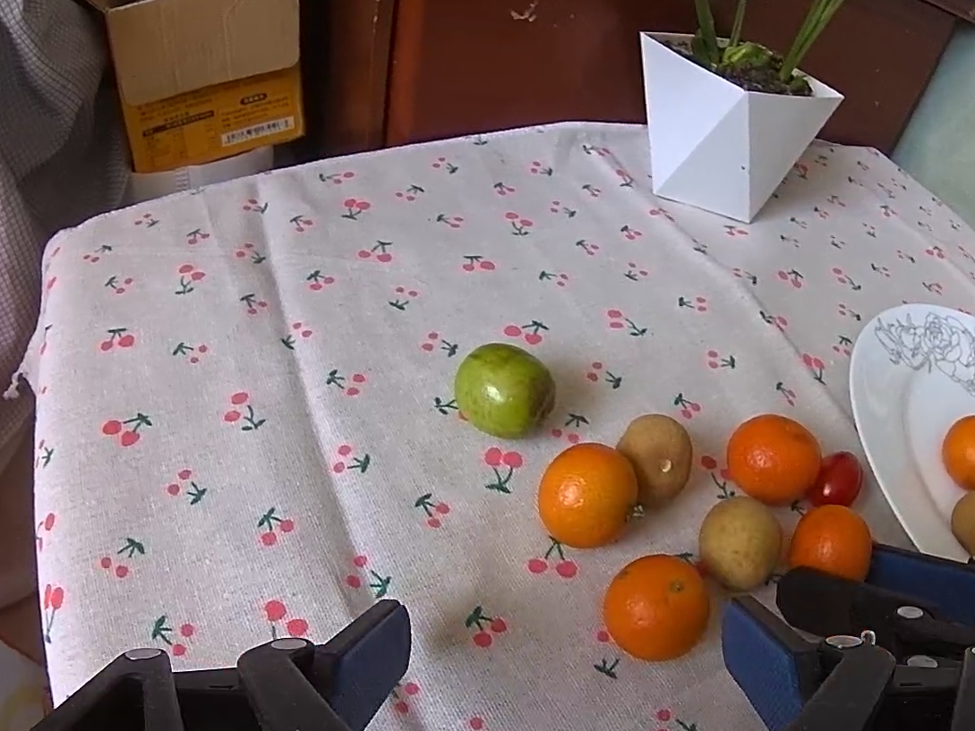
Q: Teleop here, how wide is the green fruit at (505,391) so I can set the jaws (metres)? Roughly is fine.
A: 0.03 metres.
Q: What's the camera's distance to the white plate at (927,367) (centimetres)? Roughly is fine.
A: 29 centimetres.
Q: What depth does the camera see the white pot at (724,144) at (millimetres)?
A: 306 millimetres.
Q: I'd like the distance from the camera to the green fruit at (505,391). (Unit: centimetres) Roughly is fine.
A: 20 centimetres.
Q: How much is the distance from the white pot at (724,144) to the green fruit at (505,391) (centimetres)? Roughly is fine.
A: 20 centimetres.
